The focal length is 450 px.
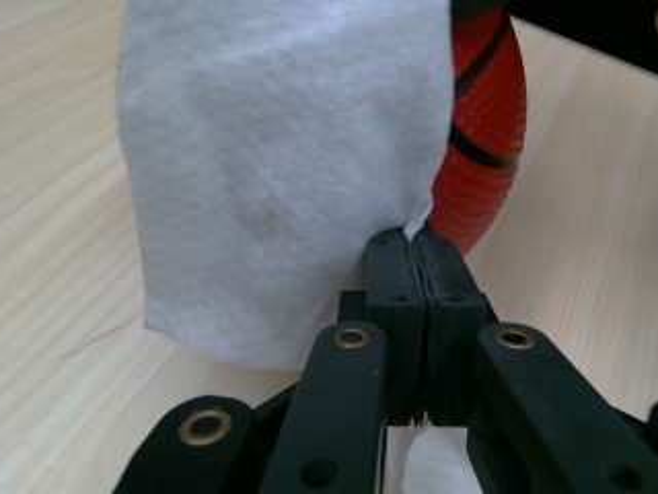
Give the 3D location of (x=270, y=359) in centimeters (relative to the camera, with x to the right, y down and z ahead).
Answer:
(-1.6, 3.1, 12.6)

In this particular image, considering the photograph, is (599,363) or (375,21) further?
(599,363)

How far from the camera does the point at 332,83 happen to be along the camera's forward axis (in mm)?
87

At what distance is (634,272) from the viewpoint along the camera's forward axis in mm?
198

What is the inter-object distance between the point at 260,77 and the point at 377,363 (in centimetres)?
6.9

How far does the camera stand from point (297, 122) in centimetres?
9.0

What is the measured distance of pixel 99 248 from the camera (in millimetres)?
190

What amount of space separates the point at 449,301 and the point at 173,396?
11.7 cm

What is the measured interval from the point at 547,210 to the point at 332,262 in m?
0.159

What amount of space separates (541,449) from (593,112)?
0.932 ft

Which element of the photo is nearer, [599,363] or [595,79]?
[599,363]

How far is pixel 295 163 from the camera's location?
0.304ft

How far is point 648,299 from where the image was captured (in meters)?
0.190

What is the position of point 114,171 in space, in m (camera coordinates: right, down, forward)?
(-0.098, -0.035, 0.214)

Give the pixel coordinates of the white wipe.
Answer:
(286,167)

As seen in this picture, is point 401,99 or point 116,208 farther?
point 116,208

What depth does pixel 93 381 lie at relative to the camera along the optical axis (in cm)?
15.9

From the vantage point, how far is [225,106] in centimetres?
10.3
